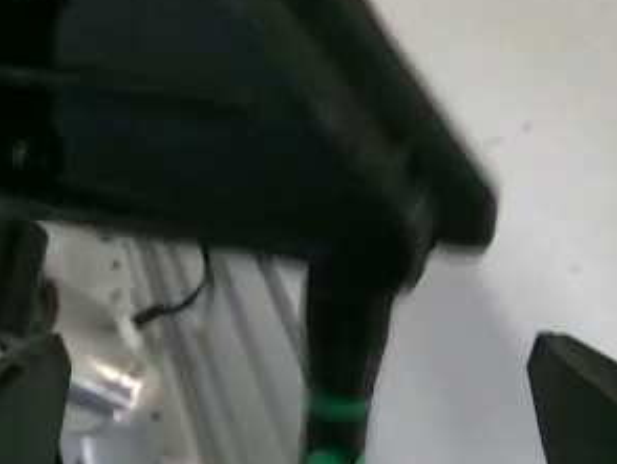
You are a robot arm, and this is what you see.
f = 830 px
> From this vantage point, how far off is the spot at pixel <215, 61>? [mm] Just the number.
137
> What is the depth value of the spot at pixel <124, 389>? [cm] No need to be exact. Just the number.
50
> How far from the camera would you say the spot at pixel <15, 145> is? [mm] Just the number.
146
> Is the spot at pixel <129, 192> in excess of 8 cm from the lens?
yes
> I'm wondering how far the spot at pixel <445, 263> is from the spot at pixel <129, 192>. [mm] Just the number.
333
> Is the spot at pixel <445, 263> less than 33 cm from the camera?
no
